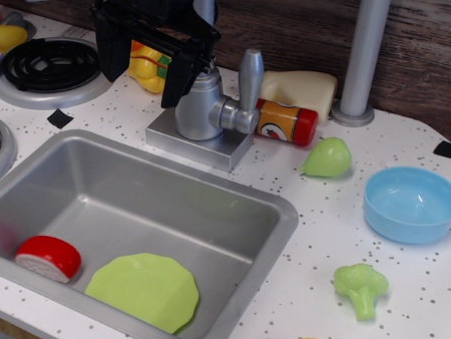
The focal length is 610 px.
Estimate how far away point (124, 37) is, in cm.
46.2
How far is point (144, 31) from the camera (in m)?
0.44
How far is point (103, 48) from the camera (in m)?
0.45
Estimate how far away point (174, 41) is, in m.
0.44
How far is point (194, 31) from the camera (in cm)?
41.7
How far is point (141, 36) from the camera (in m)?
0.44
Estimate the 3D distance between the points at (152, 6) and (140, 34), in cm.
3.1
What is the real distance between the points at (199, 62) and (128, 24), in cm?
6.0
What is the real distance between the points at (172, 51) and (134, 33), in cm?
3.2
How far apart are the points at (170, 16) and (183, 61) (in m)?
0.03
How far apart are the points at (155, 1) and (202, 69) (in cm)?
5.6
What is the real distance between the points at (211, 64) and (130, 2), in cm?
7.1
